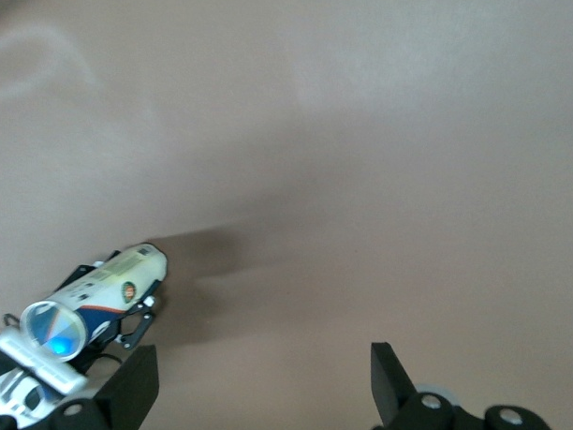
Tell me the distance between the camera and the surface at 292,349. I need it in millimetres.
612 millimetres.

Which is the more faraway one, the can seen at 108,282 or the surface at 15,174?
The surface at 15,174.

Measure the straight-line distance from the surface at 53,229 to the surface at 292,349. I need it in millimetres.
448 millimetres.

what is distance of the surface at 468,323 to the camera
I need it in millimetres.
552 millimetres.

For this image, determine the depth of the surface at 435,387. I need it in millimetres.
594 millimetres.

